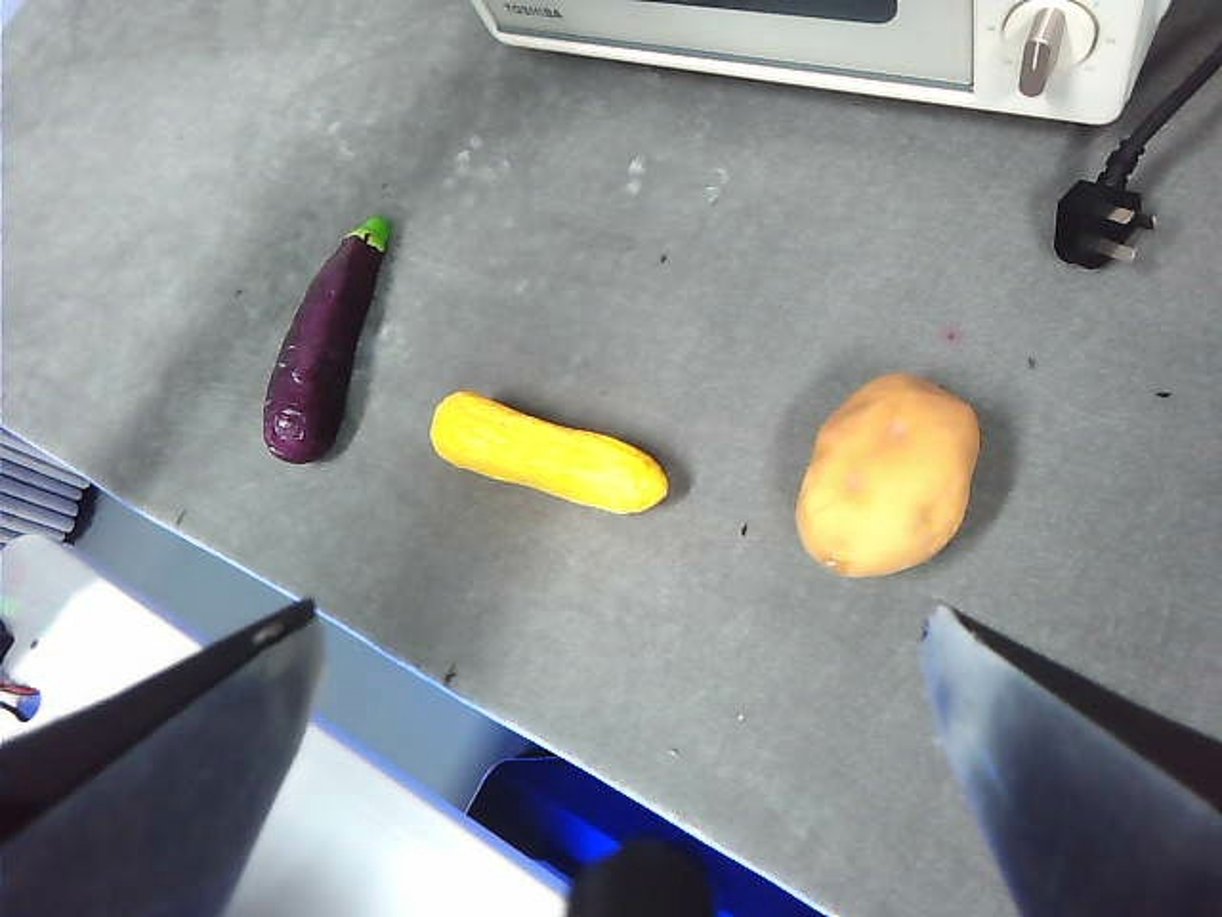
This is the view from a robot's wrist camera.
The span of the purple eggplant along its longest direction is 14.7 cm.
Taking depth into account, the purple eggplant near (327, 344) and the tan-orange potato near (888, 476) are 32.4 cm apart.
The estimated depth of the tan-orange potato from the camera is 32.9 cm.
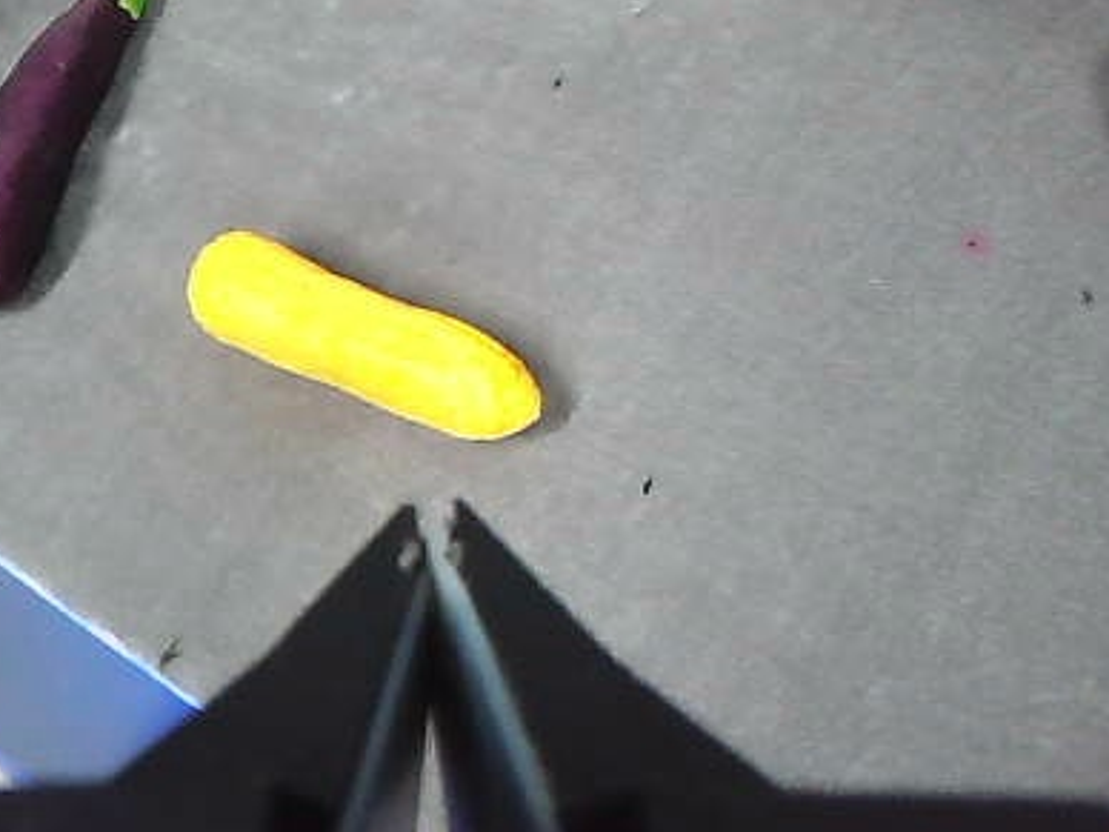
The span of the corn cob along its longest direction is 12.9 cm.
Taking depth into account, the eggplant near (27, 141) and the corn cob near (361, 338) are 16.6 cm apart.
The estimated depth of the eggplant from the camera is 48.6 cm.
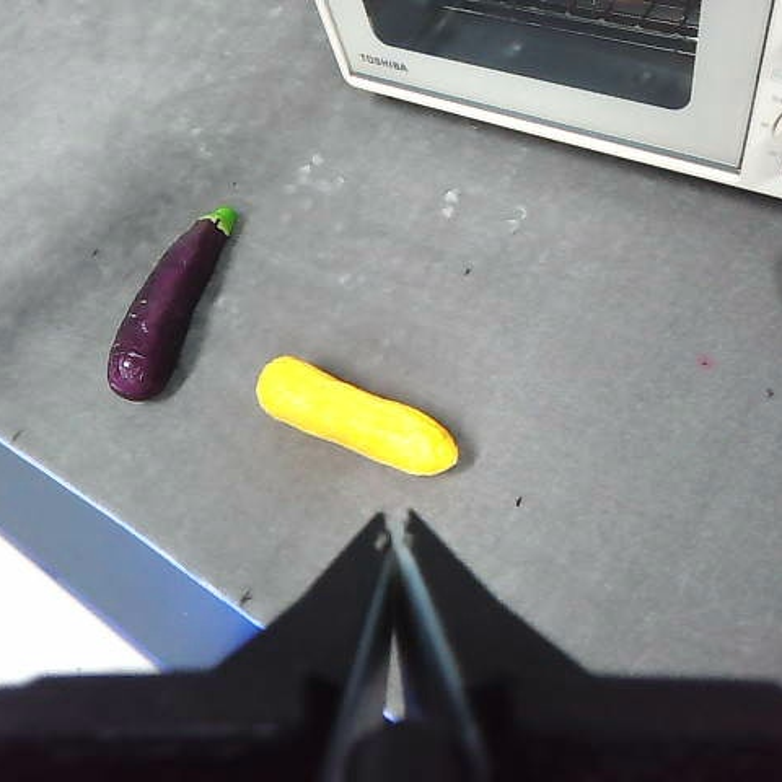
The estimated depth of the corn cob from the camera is 41.2 cm.
